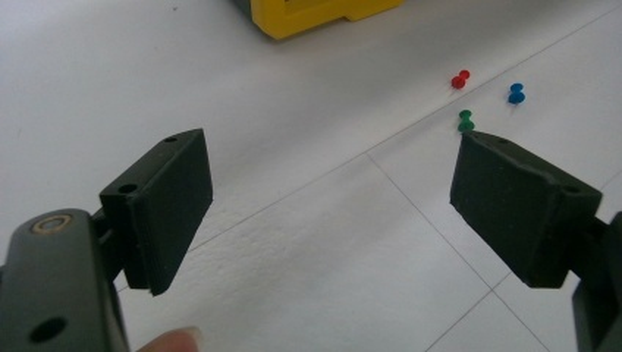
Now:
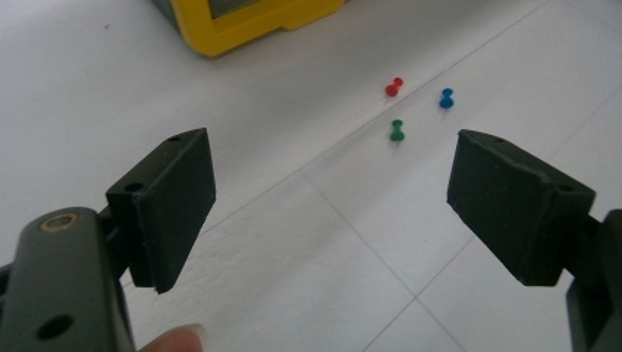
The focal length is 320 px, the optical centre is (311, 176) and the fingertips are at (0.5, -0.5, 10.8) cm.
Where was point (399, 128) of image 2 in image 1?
[468, 118]
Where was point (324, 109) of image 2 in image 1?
[389, 96]
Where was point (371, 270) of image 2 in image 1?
[443, 258]
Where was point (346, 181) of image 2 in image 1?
[414, 166]
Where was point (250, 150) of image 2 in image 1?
[312, 131]
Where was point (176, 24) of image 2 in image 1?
[247, 4]
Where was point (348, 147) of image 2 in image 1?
[414, 134]
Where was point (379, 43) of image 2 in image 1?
[443, 37]
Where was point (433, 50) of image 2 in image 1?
[500, 47]
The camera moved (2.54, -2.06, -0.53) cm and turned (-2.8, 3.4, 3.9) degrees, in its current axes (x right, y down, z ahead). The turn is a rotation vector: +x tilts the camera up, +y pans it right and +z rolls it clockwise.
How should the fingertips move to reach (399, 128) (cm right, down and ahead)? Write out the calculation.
In image 1: (468, 118)
Lens distortion: small
Without the rotation = (468, 118) rotated by (2.8, -3.4, -3.9) degrees = (442, 94)
Parallax in x = 442 - 399 = 43 px
Pixels from centre = 442 - 311 = 131 px
Depth = (focal length × move right - pixels from centre × move ahead) / parallax = (320 × 2.54 - 131 × (-0.53)) / 43 = (812.8 - (-69.43)) / 43 = 882.23 / 43 = 20.5 cm
Right of the camera = (x - centre x) × depth / focal length = (399 - 311) × 20.5 / 320 = 5.6 cm
Down from the camera = (y - centre y) × depth / focal length = (128 - 176) × 20.5 / 320 = -3.1 cm
Offset = (right, down, depth) - fingertips = (5.6, -3.1, 20.5) - (0.5, -0.5, 10.8) = (5.1, -2.6, 9.7) cm
Would the fingertips close on that exact spot? no
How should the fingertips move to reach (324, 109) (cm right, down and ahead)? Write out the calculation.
In image 1: (389, 96)
Lens distortion: small
Without the rotation = (389, 96) rotated by (2.8, -3.4, -3.9) degrees = (364, 76)
Parallax in x = 364 - 324 = 40 px
Pixels from centre = 364 - 311 = 53 px
Depth = (focal length × move right - pixels from centre × move ahead) / parallax = (320 × 2.54 - 53 × (-0.53)) / 40 = (812.8 - (-28.09)) / 40 = 840.89 / 40 = 21.0 cm
Right of the camera = (x - centre x) × depth / focal length = (324 - 311) × 21.0 / 320 = 0.9 cm
Down from the camera = (y - centre y) × depth / focal length = (109 - 176) × 21.0 / 320 = -4.4 cm
Offset = (right, down, depth) - fingertips = (0.9, -4.4, 21.0) - (0.5, -0.5, 10.8) = (0.4, -3.9, 10.2) cm
Would the fingertips close on that exact spot? no
